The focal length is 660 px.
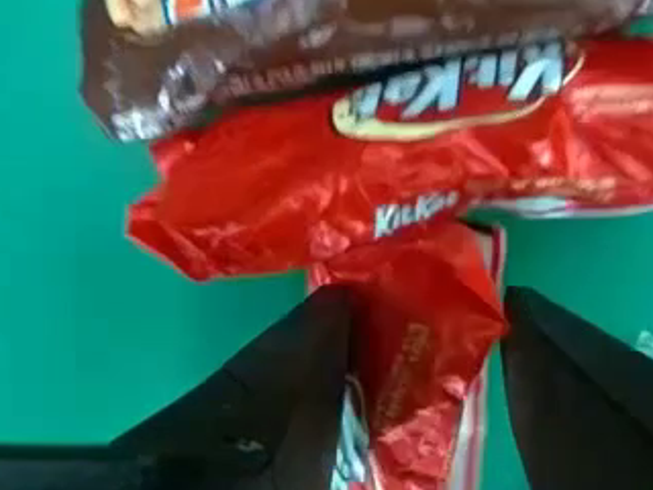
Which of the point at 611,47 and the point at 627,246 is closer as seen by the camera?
the point at 611,47

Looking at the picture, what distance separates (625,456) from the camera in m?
0.065

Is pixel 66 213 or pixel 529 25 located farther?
pixel 66 213

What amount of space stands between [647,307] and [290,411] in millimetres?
75

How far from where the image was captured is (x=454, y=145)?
8.7 centimetres

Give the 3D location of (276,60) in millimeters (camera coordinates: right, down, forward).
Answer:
(-7, -25, 89)

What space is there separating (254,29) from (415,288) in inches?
1.67

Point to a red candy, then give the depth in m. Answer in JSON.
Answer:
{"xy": [403, 364], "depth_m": 0.096}

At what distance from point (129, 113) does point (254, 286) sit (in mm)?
35

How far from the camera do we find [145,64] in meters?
0.092

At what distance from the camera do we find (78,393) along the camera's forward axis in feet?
0.382

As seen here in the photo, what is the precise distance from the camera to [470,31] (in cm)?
8.4

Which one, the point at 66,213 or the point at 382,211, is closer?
the point at 382,211

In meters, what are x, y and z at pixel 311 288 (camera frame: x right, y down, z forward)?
(-0.002, 0.007, 0.105)

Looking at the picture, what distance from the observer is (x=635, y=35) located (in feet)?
0.294

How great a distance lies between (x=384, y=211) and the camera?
0.089m

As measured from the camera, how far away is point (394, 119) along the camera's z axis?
0.089m

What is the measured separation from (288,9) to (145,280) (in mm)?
52
